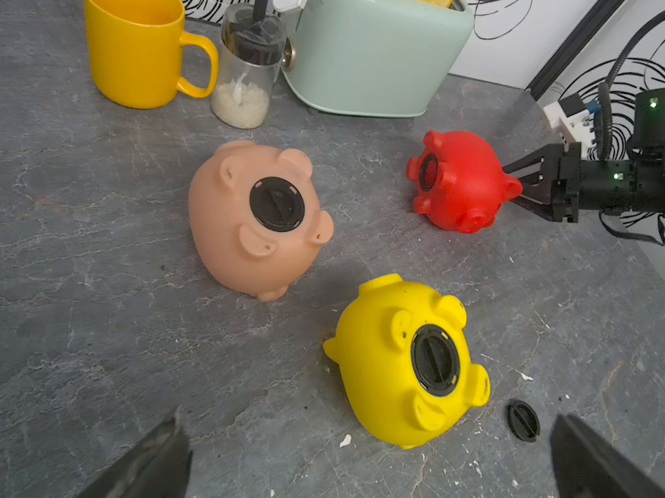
Is the yellow pig at pixel (409, 361) left or right of the robot hand?
Answer: right
You're trying to reach the pink pig at pixel (258, 219). Move left or right?
Answer: left
Compute the lateral displacement of the red pig at pixel (460, 179) from the center of the fingertips.
Answer: right by 104 mm
sideways offset the loose black plug vs gripper
Answer: right by 156 mm
